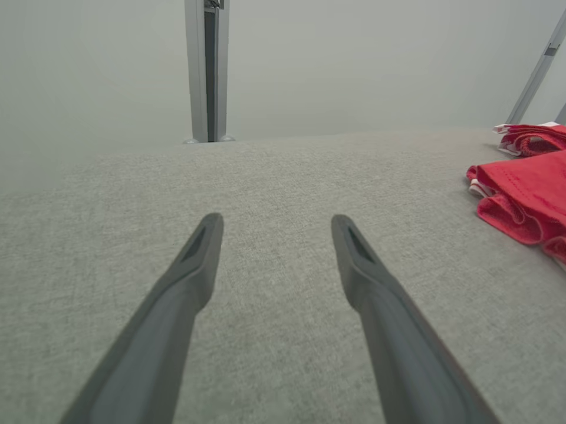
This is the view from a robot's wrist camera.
is there a pale wall here
(Y/N)
Y

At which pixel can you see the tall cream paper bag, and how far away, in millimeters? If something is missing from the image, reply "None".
None

Point to a grey upright post, then give the depth in millimeters. If something is missing from the image, reply "None".
(206, 70), 523mm

How far away does the surface at (224, 192) sit from the point where this was shot, in millimeters?
203mm

What's the camera depth reading for the surface at (406, 266), in millimeters?
161mm

